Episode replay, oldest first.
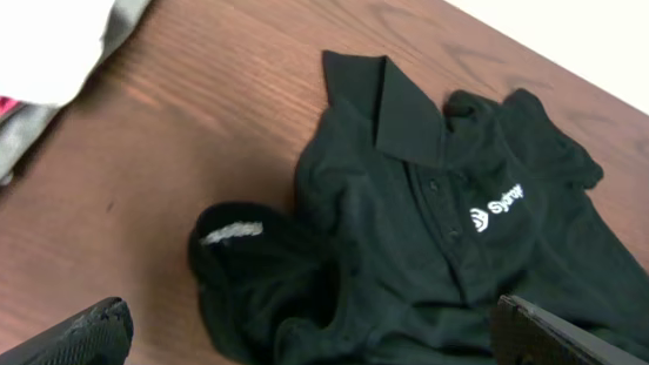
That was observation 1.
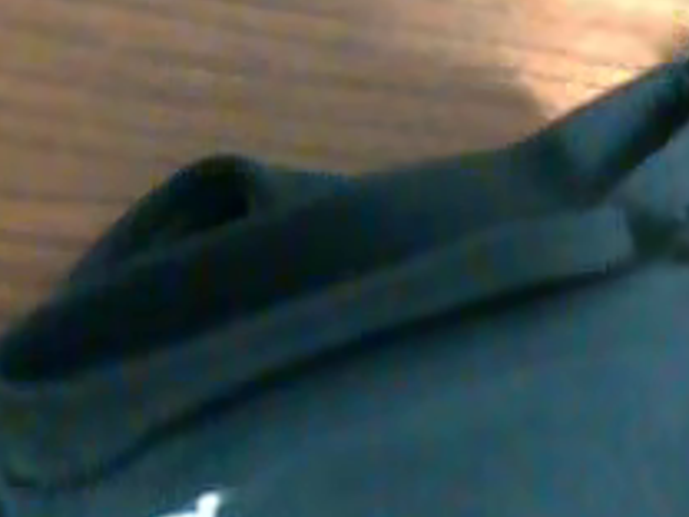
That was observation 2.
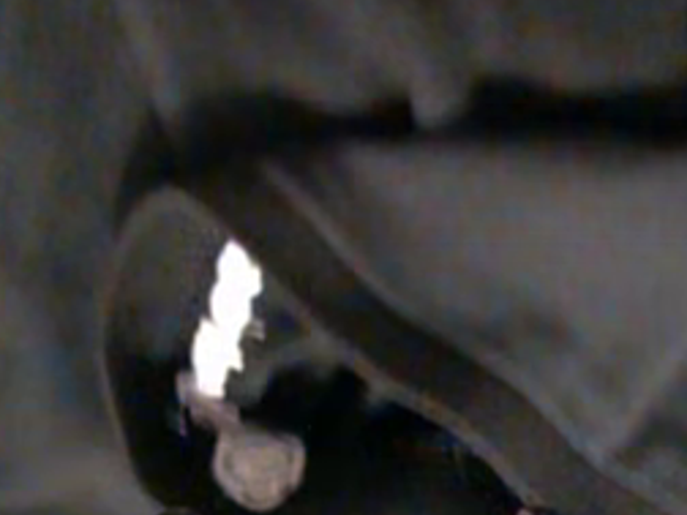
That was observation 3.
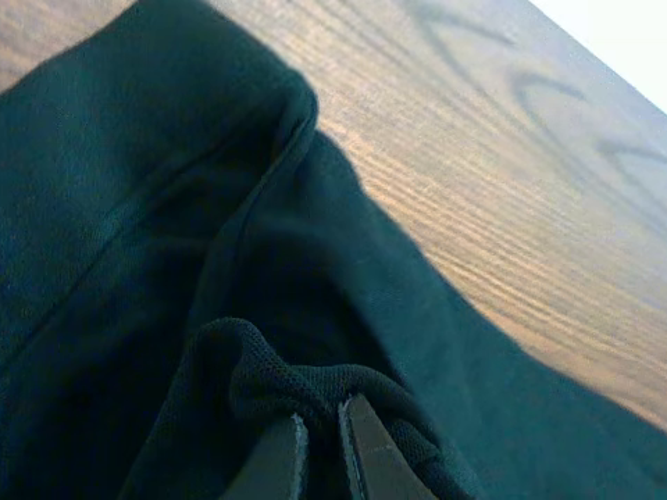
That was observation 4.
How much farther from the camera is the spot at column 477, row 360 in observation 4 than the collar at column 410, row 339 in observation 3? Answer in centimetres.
5.3 cm.
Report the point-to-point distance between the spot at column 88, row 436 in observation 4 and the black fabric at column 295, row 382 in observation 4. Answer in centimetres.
8.8 cm.
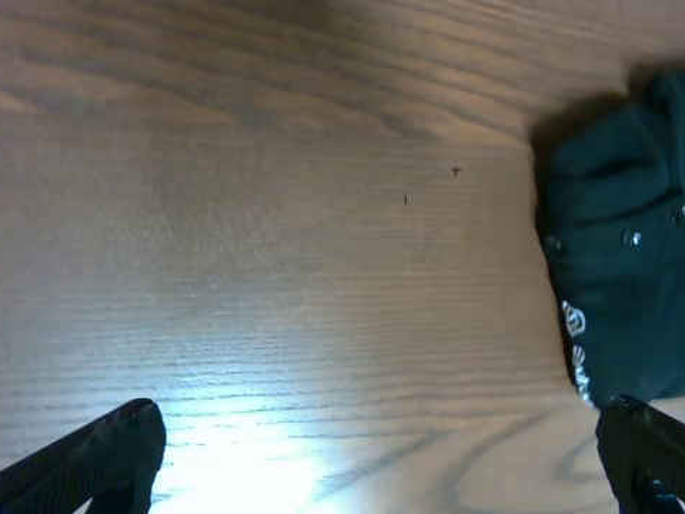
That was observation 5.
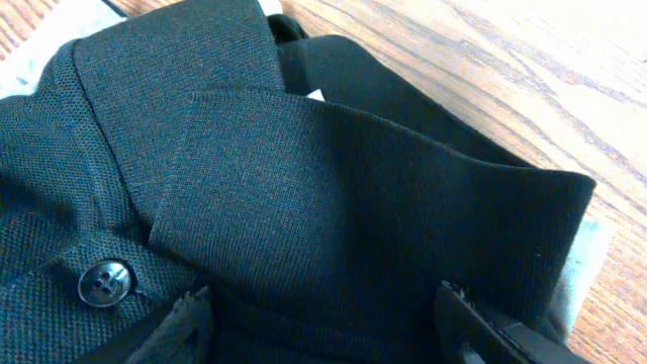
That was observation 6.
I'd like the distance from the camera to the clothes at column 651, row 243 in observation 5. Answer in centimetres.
26.4 cm.
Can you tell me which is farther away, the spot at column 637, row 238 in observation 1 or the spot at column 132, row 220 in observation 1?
The spot at column 637, row 238 in observation 1.
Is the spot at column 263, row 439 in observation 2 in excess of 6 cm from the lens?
Yes.
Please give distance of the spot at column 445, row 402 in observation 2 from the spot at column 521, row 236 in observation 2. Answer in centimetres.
2.8 cm.
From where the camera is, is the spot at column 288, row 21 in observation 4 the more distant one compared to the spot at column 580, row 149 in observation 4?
No.
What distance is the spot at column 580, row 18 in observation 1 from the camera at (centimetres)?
51.8 cm.
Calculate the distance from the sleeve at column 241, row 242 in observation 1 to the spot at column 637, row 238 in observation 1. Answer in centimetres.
48.8 cm.
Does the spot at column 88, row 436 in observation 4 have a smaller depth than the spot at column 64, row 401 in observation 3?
Yes.
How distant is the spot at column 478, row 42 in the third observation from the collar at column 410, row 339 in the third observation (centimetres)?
5.7 cm.
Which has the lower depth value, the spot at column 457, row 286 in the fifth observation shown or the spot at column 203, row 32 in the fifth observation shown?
The spot at column 203, row 32 in the fifth observation shown.
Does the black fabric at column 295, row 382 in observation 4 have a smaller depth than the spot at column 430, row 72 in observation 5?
Yes.
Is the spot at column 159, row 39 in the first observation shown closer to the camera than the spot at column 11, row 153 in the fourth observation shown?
No.
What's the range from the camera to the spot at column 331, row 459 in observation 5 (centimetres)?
26.7 cm.
